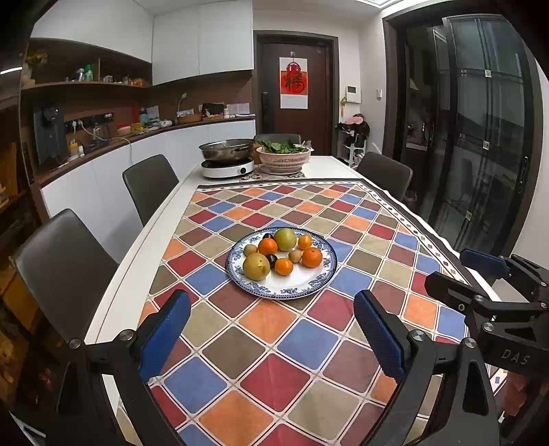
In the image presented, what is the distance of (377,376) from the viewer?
0.693 feet

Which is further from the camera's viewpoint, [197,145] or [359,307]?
[197,145]

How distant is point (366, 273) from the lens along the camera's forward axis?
0.386m

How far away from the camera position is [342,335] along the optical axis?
0.277 meters

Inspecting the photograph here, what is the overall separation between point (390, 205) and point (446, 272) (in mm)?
342

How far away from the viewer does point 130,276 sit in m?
0.383

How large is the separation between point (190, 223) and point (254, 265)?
0.302 m

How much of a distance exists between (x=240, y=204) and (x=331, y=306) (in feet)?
1.460

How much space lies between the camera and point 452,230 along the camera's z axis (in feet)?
3.742

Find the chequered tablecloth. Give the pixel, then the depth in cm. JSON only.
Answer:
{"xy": [275, 377], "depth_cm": 22.7}

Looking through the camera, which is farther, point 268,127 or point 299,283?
point 268,127

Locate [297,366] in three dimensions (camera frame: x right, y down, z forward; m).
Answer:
(0.033, 0.178, 0.240)

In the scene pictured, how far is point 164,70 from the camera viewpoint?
136.5 centimetres

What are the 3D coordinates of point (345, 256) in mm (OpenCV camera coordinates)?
(157, 49, 434)

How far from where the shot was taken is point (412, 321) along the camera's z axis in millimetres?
277

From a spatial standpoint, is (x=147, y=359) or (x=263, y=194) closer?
(x=147, y=359)

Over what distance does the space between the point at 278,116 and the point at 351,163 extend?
1.011m

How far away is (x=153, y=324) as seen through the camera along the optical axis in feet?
0.250
